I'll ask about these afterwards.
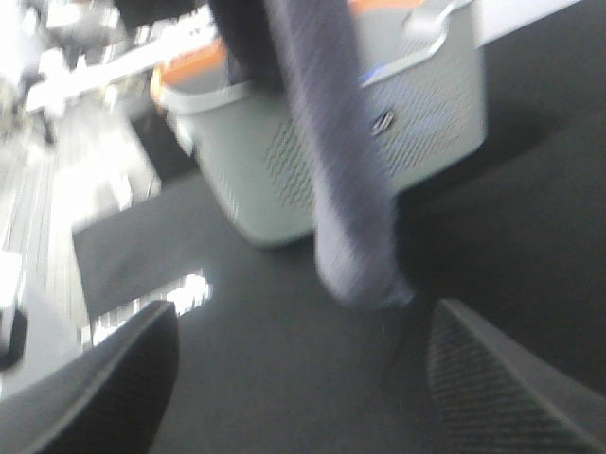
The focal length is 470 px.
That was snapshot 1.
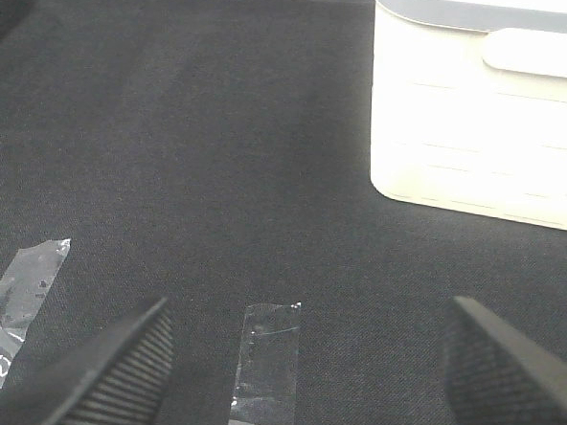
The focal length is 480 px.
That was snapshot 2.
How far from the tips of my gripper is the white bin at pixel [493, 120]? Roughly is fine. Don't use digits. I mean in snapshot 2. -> two hundred seventy-four millimetres
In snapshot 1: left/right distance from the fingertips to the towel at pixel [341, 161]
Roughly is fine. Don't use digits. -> right: eighteen millimetres
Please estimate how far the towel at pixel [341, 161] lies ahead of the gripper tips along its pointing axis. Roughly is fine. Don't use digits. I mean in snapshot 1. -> ninety-five millimetres
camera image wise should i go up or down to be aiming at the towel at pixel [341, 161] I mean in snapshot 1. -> up
